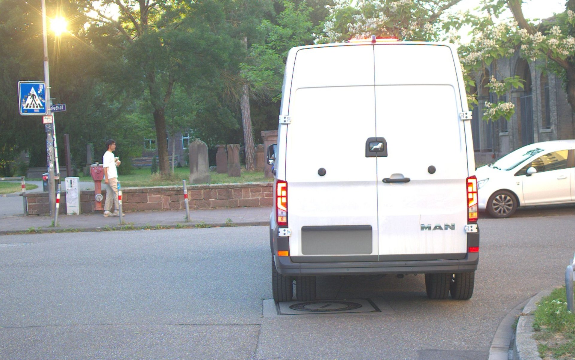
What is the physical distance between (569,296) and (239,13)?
4035cm

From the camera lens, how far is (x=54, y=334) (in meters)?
9.08

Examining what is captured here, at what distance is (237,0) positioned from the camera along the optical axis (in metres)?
43.3

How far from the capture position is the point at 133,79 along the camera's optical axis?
4167 centimetres

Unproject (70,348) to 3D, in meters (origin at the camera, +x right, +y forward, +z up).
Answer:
(-1.77, 8.41, -1.40)

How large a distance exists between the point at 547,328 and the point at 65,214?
1639 cm

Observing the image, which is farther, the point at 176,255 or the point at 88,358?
the point at 176,255

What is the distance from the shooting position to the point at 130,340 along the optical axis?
8671mm

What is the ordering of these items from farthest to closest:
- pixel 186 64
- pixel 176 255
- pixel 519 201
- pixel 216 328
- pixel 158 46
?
pixel 186 64, pixel 158 46, pixel 519 201, pixel 176 255, pixel 216 328

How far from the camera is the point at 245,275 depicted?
1305 centimetres

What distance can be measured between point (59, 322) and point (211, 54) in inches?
1260

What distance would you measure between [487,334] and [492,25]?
596 inches

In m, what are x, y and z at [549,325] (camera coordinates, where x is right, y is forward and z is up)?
(2.15, 8.37, -1.20)

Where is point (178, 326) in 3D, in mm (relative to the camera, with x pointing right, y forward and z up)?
(-971, 9256, -1343)

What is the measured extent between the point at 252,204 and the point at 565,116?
18.8 meters

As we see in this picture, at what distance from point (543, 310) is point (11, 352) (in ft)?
15.2

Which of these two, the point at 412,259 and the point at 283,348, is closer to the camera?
the point at 283,348

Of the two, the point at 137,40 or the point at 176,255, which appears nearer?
the point at 176,255

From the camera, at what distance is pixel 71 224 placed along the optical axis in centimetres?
2356

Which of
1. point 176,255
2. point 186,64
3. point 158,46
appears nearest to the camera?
point 176,255

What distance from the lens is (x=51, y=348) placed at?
331 inches

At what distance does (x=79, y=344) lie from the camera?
27.6 feet

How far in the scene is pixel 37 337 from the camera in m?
8.86
